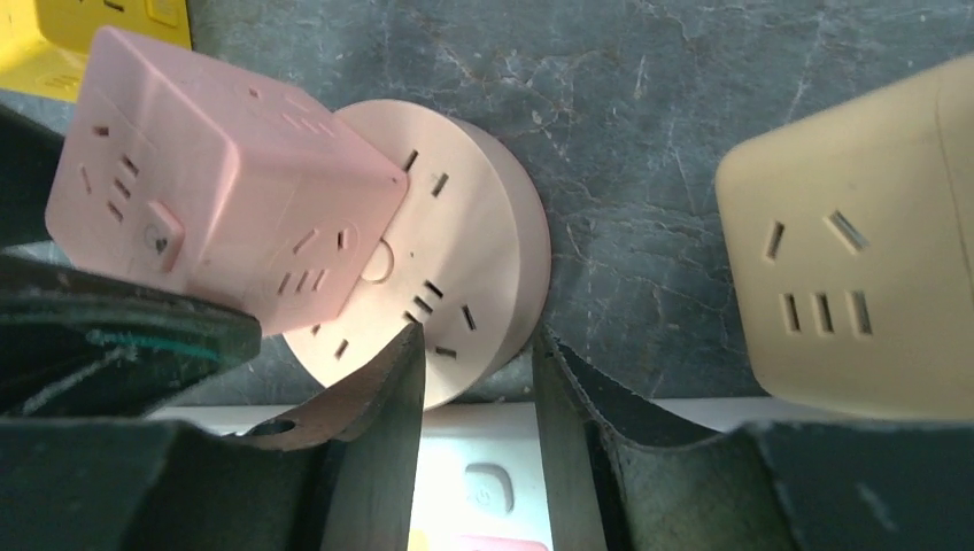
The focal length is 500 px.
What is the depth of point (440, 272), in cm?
14.9
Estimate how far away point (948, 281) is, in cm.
7.2
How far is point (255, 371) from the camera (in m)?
0.23
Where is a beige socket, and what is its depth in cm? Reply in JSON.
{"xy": [457, 270], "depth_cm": 14.7}
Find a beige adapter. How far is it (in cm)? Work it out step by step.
Location: (847, 188)
Endpoints: (844, 105), (844, 411)
Apparent span = 411 - 105 = 306 px
Real span ~ 5.4 cm
Distance from the camera = focal length * real span / apparent span = 500 * 5.4 / 306 = 8.8 cm
